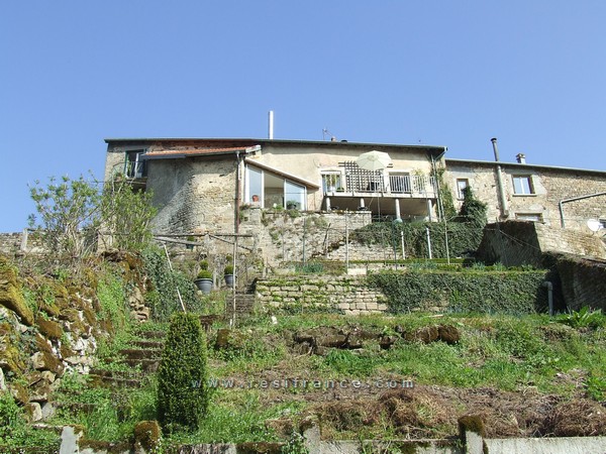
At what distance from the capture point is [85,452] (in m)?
6.51

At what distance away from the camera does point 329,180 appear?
27391 millimetres

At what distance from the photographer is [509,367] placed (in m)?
9.87

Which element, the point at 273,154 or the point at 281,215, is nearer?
the point at 281,215

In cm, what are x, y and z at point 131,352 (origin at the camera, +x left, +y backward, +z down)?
(287, -998, 211)

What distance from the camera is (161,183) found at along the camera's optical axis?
2686 centimetres

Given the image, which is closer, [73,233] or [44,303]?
[44,303]

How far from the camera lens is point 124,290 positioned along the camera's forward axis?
1191 cm

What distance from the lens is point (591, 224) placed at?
83.5ft

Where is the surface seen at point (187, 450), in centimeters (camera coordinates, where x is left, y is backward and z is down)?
(131, -673, 253)

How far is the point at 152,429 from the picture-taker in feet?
21.7

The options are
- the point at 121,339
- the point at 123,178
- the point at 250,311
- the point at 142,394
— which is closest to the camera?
the point at 142,394

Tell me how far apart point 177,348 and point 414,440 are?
3082mm

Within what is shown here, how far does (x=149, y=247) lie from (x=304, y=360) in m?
5.82

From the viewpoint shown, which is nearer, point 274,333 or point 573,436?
point 573,436

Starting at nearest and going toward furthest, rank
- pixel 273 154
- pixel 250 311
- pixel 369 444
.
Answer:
pixel 369 444 → pixel 250 311 → pixel 273 154

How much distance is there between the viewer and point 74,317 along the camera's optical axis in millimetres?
9188

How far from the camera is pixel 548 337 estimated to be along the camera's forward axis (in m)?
11.8

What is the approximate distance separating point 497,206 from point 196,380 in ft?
82.6

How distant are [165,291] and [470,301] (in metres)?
8.07

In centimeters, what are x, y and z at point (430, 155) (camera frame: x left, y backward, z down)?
(-642, -2992, -358)

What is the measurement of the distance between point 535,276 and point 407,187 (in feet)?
37.5

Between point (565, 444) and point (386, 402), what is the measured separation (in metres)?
2.11
